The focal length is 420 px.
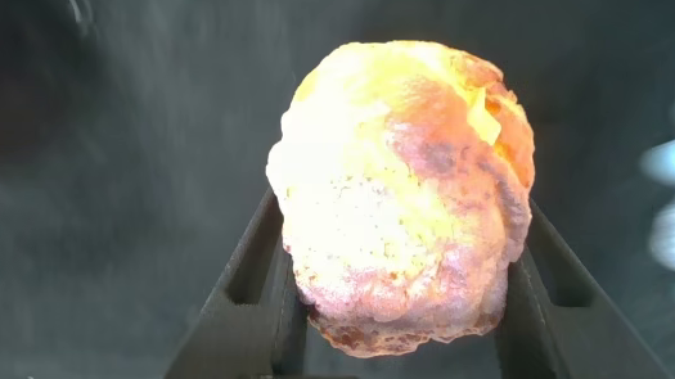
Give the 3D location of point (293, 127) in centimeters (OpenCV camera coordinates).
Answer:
(-0.9, -1.3, 8.8)

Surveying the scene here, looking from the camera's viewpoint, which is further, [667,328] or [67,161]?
[667,328]

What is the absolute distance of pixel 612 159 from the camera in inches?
6.03

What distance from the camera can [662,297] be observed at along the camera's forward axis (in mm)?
185

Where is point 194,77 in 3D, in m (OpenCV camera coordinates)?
(-0.050, -0.039, 0.149)

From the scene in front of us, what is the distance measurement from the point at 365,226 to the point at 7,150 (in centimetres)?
16.3

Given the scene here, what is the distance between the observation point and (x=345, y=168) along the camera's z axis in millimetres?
77

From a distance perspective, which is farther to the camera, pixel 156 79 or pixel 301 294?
pixel 156 79

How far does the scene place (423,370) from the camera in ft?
0.721

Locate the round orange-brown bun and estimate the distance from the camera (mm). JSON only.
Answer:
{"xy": [399, 195], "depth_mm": 75}

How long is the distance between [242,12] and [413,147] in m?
0.091

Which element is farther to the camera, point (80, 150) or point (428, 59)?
point (80, 150)

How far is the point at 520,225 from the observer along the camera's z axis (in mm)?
81

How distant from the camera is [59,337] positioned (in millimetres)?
220

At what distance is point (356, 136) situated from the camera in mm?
77

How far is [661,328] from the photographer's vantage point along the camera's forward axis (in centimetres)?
19.5

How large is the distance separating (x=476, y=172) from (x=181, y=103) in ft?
0.379

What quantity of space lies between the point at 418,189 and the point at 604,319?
0.134 ft
